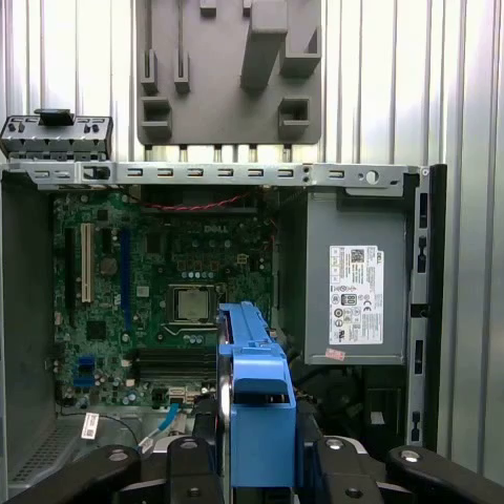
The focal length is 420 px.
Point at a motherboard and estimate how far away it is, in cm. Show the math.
Position in the image: (146, 272)
Opposite edges: (55, 298), (272, 300)
Size in pixels = √((272 - 55)² + (300 - 298)²) = 217 px
Real size ≈ 24.0 cm
Distance = focal length · real size / size in pixels = 420 · 24.0 / 217 = 46.5 cm
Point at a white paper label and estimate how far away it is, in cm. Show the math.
Position in the image: (356, 265)
Opposite edges: (356, 344), (357, 246)
Size in pixels = √((357 - 356)² + (344 - 246)²) = 98 px
Real size ≈ 7.6 cm
Distance = focal length · real size / size in pixels = 420 · 7.6 / 98 = 32.6 cm
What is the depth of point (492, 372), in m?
0.49
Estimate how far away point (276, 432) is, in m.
0.13
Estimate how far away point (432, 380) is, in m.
0.31
